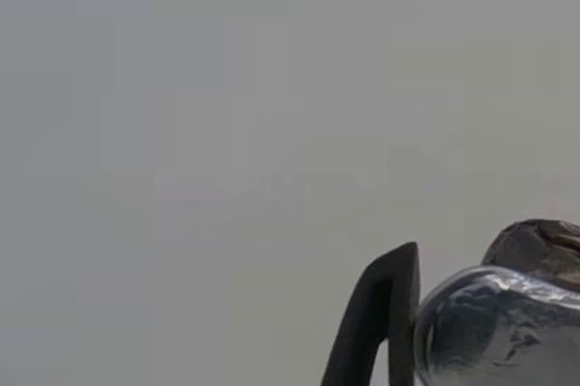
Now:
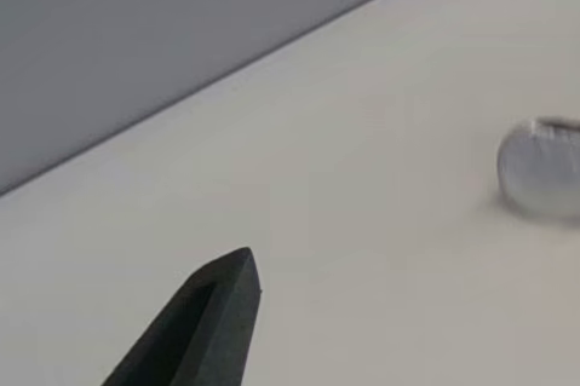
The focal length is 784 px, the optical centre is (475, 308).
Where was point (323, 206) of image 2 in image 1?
out of view
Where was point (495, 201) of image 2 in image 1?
out of view
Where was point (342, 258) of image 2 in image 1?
out of view
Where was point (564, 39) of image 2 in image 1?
out of view
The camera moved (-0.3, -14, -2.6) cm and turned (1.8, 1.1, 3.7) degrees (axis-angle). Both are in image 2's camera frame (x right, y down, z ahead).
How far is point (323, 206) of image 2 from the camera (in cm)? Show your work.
Same point in image 1: out of view, so can't triangulate
Depth: about 28.5 cm
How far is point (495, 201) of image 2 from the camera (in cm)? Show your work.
Same point in image 1: out of view, so can't triangulate
Depth: about 28.0 cm
